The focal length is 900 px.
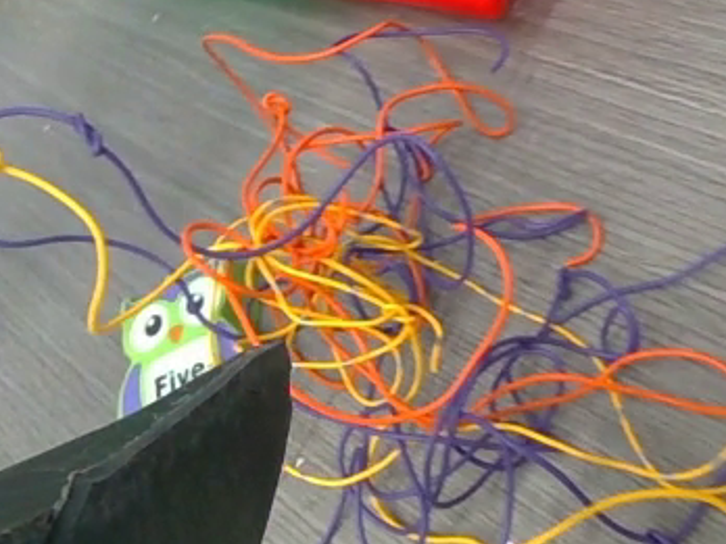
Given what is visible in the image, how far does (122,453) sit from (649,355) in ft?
0.57

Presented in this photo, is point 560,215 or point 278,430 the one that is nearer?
point 278,430

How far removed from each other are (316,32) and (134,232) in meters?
0.11

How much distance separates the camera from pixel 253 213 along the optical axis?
0.34m

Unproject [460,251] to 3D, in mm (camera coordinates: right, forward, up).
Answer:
(32, 296, 7)

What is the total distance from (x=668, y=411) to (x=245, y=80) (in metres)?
0.23

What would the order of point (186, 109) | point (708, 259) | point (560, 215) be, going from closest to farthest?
point (708, 259), point (560, 215), point (186, 109)

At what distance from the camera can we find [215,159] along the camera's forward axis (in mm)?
381

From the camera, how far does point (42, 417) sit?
1.247 feet

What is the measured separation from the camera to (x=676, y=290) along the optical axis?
0.810 feet

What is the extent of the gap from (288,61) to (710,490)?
24.2cm

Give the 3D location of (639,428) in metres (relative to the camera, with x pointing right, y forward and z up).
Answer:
(0.076, 0.239, -0.043)

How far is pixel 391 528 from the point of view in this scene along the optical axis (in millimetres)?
269

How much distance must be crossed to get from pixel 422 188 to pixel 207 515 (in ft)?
0.68

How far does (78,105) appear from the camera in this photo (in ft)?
1.48

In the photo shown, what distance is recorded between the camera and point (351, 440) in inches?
11.52

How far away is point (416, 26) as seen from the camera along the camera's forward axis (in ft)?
1.13

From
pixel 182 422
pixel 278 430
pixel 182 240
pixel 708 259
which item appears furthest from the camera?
pixel 182 240

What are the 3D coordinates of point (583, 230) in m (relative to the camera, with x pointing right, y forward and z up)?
(0.068, 0.272, 0.013)

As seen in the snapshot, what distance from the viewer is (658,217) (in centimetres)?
25.8

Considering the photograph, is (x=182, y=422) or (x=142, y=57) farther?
(x=142, y=57)

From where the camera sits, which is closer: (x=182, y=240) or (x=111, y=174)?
(x=182, y=240)

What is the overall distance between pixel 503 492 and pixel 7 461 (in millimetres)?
217
